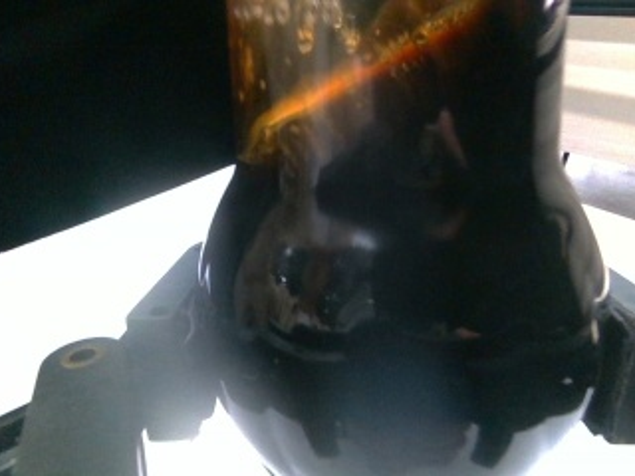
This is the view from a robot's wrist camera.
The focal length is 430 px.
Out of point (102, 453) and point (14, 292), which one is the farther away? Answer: Point (14, 292).
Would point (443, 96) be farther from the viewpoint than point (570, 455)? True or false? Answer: False.
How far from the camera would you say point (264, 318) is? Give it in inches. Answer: 2.6 in.
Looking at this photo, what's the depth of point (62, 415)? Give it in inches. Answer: 2.2 in.
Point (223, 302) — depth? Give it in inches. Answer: 2.8 in.
